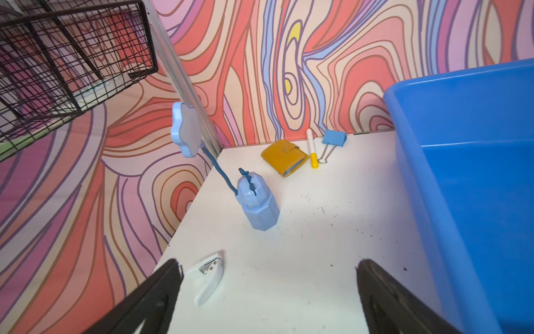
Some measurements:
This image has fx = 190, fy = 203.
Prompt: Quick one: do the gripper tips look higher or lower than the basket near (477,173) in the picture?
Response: Lower.

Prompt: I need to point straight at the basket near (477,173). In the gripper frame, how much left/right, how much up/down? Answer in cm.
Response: Right 33.8 cm; down 6.1 cm.

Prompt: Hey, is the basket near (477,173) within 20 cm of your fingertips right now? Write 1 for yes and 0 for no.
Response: 0

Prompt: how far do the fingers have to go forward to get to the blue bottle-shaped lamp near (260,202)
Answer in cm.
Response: 18.2 cm.

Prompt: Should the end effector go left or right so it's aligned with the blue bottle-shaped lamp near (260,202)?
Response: Left.

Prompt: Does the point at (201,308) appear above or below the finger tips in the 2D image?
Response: Below.

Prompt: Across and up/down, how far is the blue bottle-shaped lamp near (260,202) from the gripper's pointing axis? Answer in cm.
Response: Left 1.2 cm; down 10.0 cm.

